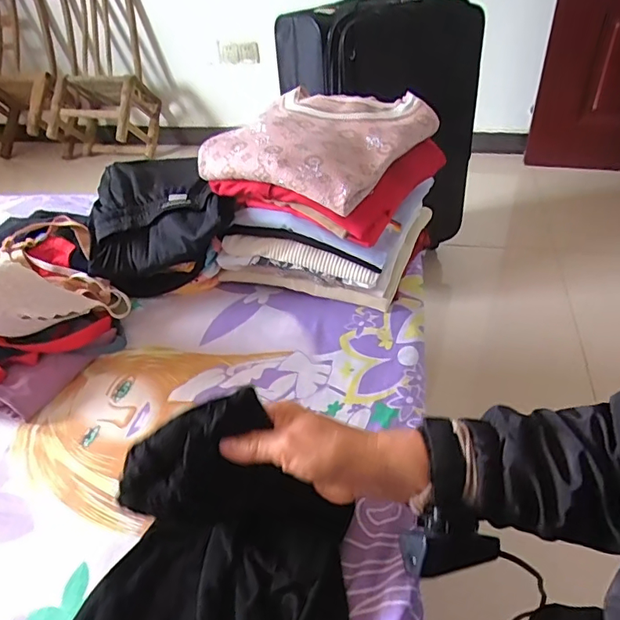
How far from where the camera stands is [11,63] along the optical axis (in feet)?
7.225

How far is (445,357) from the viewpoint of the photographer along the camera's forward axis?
56.23 inches

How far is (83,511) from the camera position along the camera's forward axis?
48.2 centimetres

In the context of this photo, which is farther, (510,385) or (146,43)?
(146,43)

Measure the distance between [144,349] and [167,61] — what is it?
1.998m

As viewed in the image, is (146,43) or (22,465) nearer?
(22,465)

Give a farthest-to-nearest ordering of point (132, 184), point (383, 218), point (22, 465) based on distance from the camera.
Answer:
1. point (132, 184)
2. point (383, 218)
3. point (22, 465)

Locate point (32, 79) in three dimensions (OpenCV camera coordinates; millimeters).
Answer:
(-1185, -984, 2175)

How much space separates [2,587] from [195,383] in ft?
0.845

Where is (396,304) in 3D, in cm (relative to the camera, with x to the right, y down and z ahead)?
(11.9, -0.7, 69.9)

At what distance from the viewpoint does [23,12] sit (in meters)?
2.067

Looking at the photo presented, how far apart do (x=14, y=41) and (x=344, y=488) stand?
251.7cm

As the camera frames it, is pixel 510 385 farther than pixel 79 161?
No

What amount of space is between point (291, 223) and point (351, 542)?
368 mm

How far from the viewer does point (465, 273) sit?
1634 mm

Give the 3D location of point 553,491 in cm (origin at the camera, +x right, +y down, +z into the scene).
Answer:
(16.9, 12.6, 35.4)

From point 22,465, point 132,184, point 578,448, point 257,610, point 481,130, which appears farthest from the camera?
point 481,130

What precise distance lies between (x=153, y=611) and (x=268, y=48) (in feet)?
6.350

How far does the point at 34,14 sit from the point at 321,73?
162.7 centimetres

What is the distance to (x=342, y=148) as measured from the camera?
0.599 meters

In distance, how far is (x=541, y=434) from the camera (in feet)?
1.192

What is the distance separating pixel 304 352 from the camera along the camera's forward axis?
63.6 cm

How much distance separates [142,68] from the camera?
7.100ft
